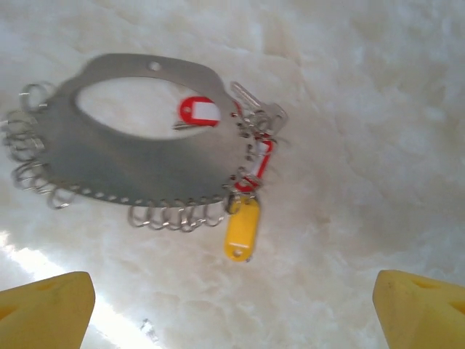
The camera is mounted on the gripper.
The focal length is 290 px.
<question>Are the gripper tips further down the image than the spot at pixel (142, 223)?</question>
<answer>Yes.</answer>
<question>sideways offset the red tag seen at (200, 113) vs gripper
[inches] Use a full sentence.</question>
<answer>The arm's lateral step to align the jaws with the red tag seen at (200, 113) is 1 in to the left.</answer>
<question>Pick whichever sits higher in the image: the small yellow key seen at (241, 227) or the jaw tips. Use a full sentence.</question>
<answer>The small yellow key seen at (241, 227) is higher in the image.</answer>
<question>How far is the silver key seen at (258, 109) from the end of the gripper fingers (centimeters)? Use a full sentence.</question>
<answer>The gap between the jaw tips and the silver key seen at (258, 109) is about 16 cm.</answer>
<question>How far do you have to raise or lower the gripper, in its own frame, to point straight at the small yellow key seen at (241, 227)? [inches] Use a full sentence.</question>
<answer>The up/down move of the end effector in its own frame that lines it up with the small yellow key seen at (241, 227) is 2 in down.</answer>
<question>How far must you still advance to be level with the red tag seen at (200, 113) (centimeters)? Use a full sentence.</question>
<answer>The fingertips would draw level with the red tag seen at (200, 113) after a forward move of 16 cm.</answer>
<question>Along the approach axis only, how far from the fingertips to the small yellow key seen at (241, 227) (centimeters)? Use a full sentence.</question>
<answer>The approach depth from the fingertips to the small yellow key seen at (241, 227) is about 11 cm.</answer>
